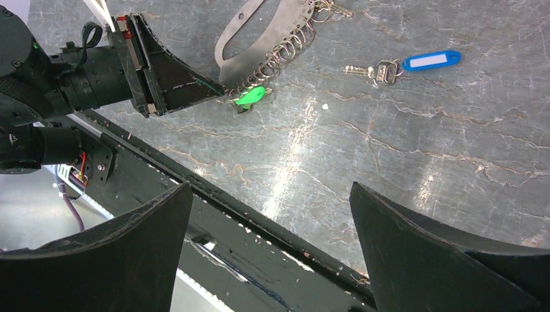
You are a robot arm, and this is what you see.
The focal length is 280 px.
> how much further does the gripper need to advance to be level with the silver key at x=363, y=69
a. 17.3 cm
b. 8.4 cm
a
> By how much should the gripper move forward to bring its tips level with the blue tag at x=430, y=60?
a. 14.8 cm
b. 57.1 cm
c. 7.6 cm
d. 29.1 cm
a
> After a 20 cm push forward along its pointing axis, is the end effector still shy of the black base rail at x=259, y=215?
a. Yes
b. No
b
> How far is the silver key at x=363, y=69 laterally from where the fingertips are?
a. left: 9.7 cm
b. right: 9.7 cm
b
